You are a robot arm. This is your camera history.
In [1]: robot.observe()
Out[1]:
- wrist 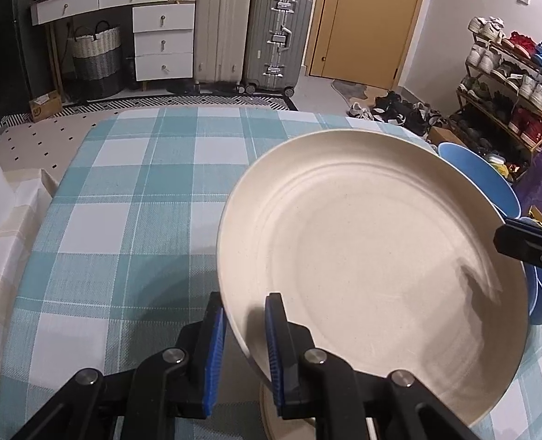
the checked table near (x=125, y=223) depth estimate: 12.8 inches
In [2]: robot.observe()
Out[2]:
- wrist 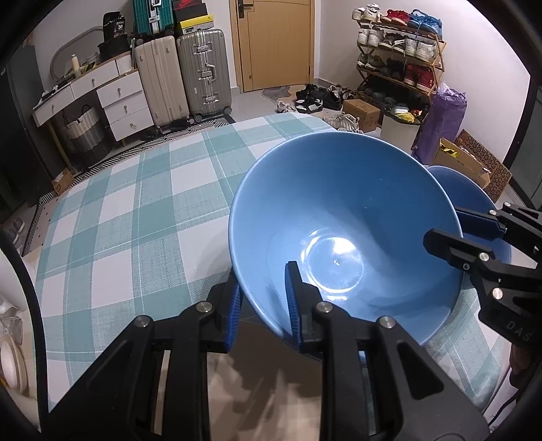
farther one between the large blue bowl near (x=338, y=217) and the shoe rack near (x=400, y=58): the shoe rack
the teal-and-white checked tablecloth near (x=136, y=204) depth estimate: 13.2 inches
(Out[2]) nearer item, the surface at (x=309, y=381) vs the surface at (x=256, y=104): the surface at (x=309, y=381)
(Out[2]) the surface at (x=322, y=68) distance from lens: 98.6 inches
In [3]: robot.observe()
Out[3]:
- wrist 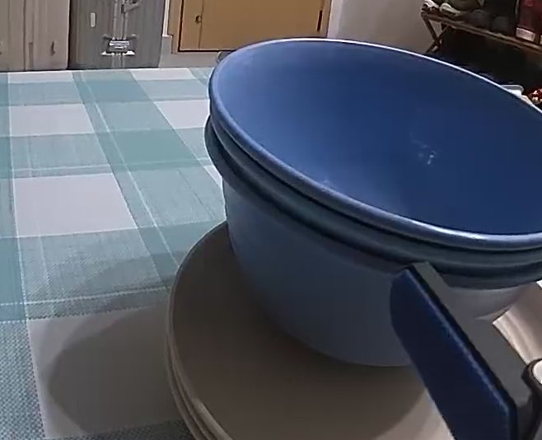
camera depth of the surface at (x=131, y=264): 13.5 inches
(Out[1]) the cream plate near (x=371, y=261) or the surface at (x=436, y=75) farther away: the surface at (x=436, y=75)
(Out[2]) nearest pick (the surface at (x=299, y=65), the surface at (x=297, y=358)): the surface at (x=297, y=358)
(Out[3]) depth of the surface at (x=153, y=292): 12.7 inches
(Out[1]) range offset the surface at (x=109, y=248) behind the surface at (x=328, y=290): 5.1 inches
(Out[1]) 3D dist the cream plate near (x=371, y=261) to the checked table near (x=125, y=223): 11.4 inches
